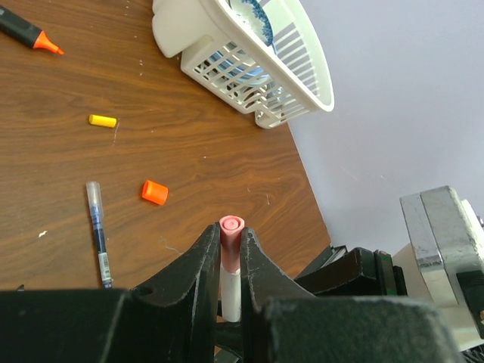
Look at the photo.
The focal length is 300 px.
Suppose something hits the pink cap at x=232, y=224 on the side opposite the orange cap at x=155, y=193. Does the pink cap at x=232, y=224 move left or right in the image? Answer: left
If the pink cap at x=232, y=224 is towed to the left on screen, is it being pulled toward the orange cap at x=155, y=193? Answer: yes
